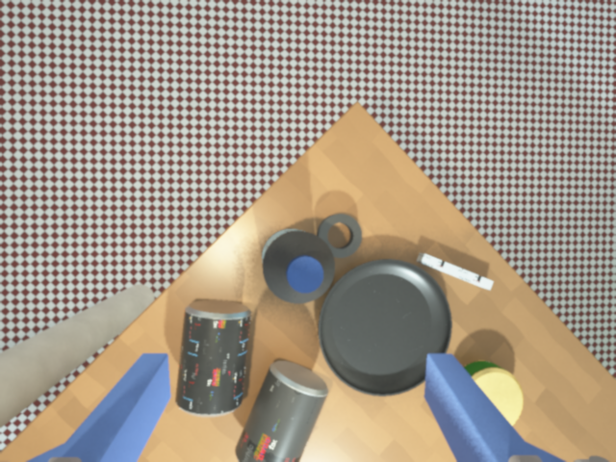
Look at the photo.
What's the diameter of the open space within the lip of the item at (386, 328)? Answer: Approximately 6.5 in.
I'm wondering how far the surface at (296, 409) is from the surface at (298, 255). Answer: Approximately 7.4 in.
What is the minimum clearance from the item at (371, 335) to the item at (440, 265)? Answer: Approximately 0.3 in.
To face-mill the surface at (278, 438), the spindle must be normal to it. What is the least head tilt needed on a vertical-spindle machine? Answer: Approximately 7 degrees.
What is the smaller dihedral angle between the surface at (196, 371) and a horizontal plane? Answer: Approximately 21 degrees.
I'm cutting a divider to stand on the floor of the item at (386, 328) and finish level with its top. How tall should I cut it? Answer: Approximately 0.6 in.
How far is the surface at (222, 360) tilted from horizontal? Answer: Approximately 19 degrees.
